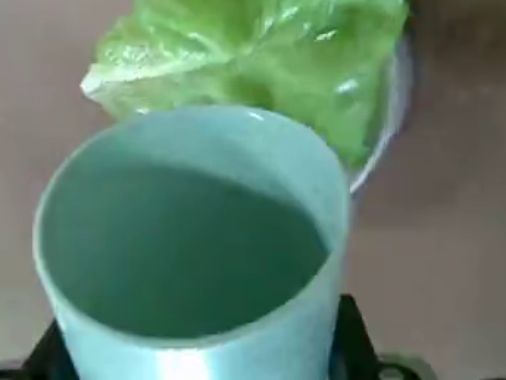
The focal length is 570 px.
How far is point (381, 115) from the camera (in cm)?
20.3
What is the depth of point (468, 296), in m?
0.243
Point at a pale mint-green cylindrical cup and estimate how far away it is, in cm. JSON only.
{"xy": [193, 224], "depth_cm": 15.4}
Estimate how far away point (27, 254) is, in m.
0.466
